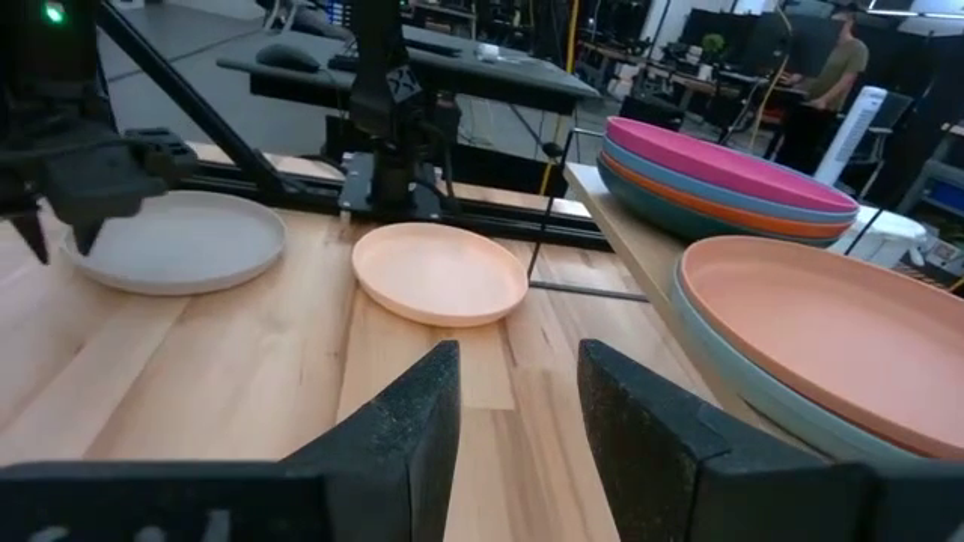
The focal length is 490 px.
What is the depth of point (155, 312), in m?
0.387
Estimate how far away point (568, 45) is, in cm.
123.6
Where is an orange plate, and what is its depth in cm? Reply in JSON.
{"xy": [838, 324], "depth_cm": 26.6}
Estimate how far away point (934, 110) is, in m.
3.498
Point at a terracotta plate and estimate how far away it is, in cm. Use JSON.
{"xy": [440, 276], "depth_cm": 52.4}
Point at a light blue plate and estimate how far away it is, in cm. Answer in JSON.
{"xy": [648, 167], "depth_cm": 34.2}
